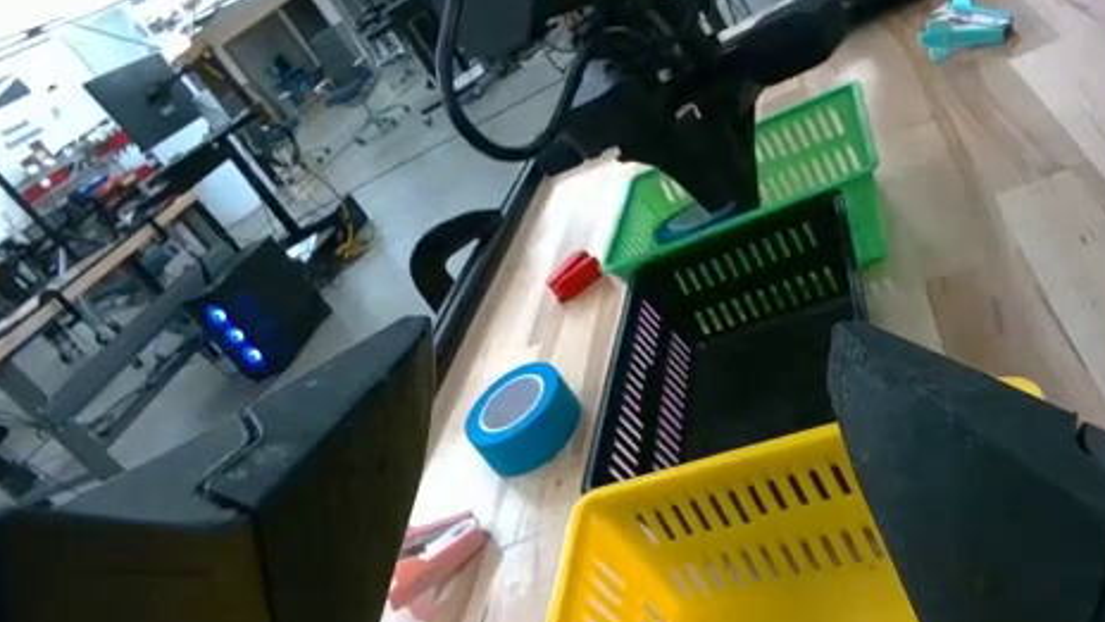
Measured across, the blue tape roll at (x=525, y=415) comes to 5.6 centimeters.
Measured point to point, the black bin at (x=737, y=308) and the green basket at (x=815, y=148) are 12.4 centimeters apart.
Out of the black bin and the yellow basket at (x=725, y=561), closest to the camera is the yellow basket.
